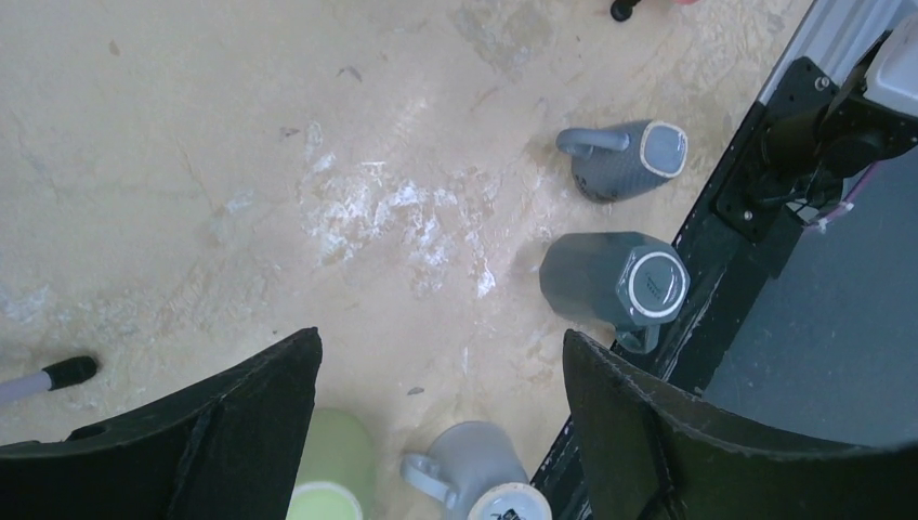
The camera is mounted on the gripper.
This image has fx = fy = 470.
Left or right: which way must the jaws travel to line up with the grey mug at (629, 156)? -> right
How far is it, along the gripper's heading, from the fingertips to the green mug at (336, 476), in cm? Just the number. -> 1.5
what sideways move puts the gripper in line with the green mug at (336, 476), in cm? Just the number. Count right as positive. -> -7.5
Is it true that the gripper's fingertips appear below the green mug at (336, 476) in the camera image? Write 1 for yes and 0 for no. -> 0
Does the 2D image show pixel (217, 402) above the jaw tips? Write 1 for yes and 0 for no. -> 0
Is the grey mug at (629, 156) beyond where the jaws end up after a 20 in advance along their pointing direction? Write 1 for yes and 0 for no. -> 0
